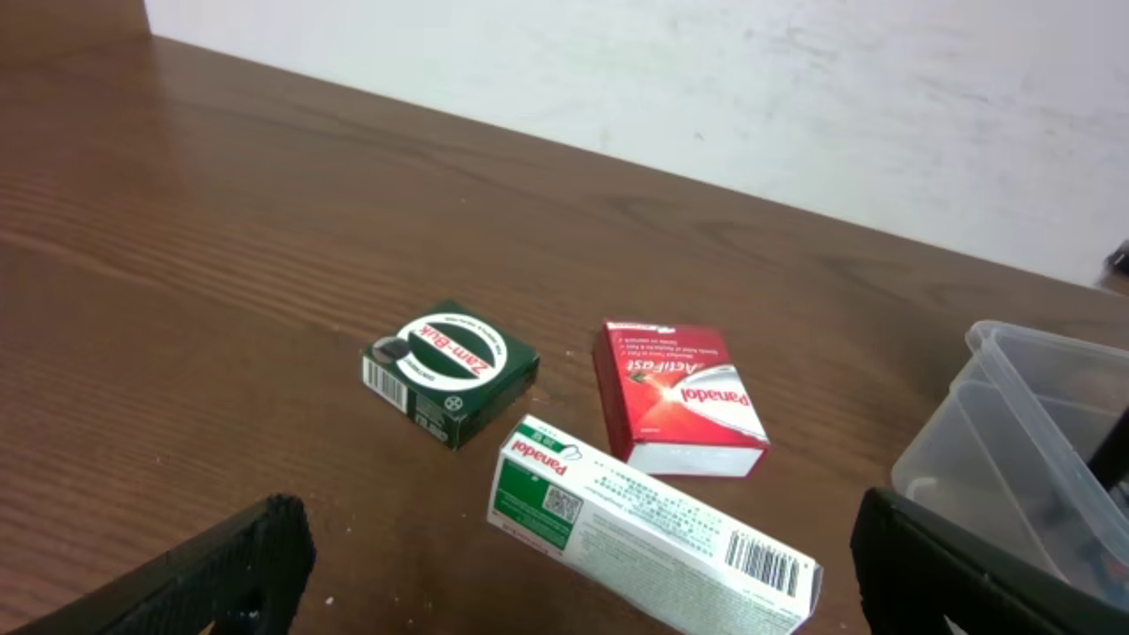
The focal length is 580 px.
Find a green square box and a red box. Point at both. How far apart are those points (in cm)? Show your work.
Green square box: at (448, 369), depth ≈ 27.9 cm
Red box: at (680, 415), depth ≈ 28.1 cm
Gap across the image ≈ 11.5 cm
Depth gap = 28.1 - 27.9 = 0.2 cm
Straight-line distance = sqrt(gap across the image^2 + depth gap^2) = sqrt(11.5^2 + 0.2^2) = 11.5 cm
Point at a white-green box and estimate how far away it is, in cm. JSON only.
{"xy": [692, 565], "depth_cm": 20.0}
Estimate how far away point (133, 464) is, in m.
0.237
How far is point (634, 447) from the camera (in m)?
0.269
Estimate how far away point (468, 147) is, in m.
0.545
